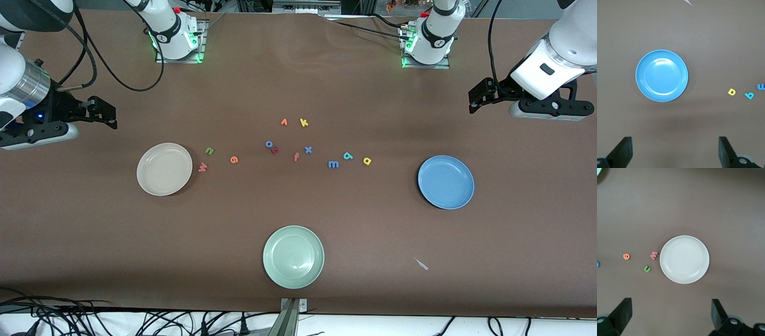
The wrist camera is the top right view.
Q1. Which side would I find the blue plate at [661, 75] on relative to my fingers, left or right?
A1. left

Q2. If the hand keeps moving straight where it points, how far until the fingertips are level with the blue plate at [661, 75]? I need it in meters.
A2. 0.413

